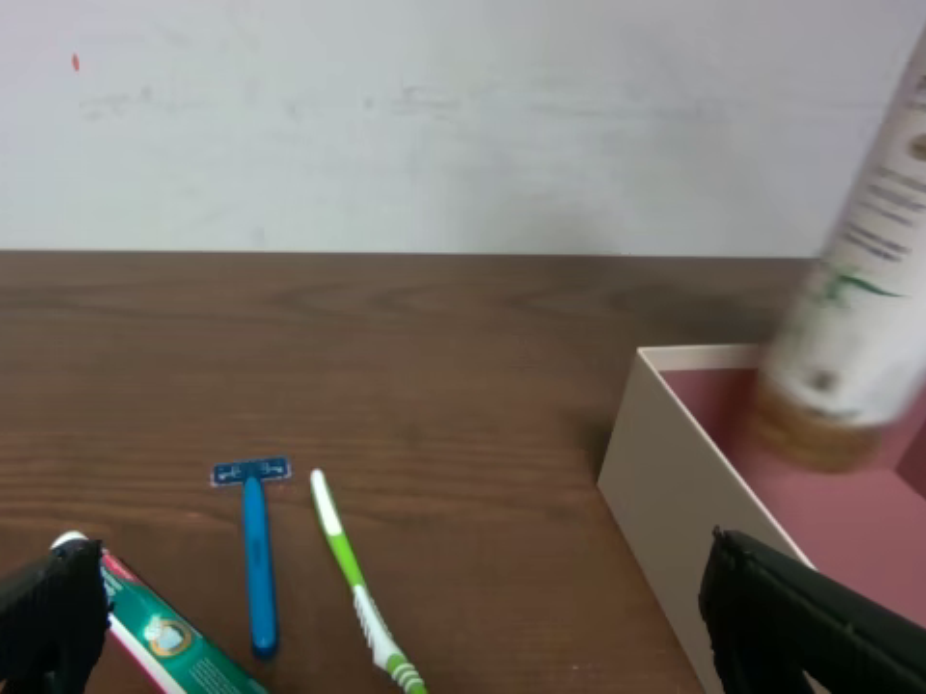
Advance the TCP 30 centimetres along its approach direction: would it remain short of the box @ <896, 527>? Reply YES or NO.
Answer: NO
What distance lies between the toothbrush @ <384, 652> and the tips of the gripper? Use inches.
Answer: 7.1 inches, roughly.
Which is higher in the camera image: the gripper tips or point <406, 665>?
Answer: The gripper tips are higher in the camera image.
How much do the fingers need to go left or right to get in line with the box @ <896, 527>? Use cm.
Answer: Should be 27.3 centimetres to the right.
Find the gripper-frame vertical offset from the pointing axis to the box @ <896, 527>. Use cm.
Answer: Go 16.2 centimetres down.
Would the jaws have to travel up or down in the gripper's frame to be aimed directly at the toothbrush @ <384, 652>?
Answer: You'd move down.
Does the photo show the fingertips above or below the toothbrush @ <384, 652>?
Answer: In the photo, the fingertips are above the toothbrush @ <384, 652>.
